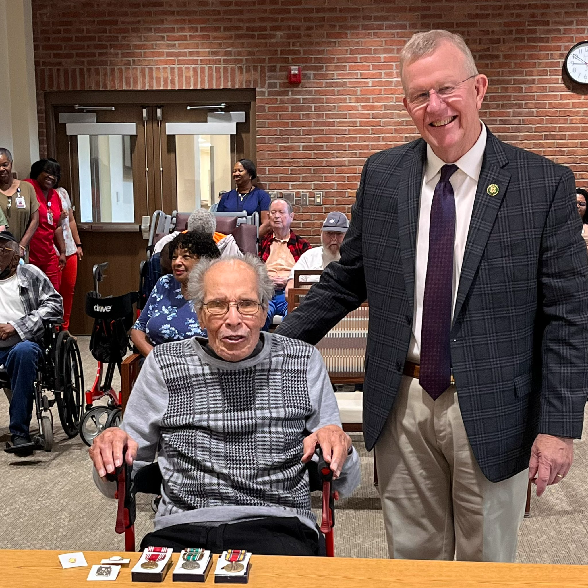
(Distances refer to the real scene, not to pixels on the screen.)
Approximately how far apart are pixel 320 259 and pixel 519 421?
341cm

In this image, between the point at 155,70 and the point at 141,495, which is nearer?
the point at 141,495

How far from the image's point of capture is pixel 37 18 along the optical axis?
258 inches

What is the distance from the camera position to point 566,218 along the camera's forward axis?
5.02 ft

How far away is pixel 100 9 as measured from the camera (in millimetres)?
6480

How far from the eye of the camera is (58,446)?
4.04m

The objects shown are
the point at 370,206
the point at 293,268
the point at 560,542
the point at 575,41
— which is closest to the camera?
the point at 370,206

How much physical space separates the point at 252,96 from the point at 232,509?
5457mm

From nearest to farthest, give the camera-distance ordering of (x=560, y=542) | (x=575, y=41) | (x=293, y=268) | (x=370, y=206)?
(x=370, y=206)
(x=560, y=542)
(x=293, y=268)
(x=575, y=41)

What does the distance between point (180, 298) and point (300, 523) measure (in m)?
1.92

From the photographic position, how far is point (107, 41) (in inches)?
257

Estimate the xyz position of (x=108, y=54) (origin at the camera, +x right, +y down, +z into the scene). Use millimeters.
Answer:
(-1640, -2114, 6535)

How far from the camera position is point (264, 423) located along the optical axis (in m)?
1.75

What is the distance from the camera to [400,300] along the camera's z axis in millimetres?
1623

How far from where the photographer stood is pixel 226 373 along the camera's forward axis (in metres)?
1.76

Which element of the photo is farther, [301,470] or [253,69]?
[253,69]

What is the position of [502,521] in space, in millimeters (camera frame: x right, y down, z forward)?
(462, 504, 1638)

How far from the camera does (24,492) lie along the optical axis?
340 cm

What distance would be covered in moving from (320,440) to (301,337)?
1.05 ft

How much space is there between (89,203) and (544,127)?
13.7 feet

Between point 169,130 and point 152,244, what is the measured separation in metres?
1.76

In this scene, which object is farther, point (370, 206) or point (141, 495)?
point (141, 495)

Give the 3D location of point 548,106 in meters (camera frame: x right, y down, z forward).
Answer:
(2.20, -1.62, 6.41)
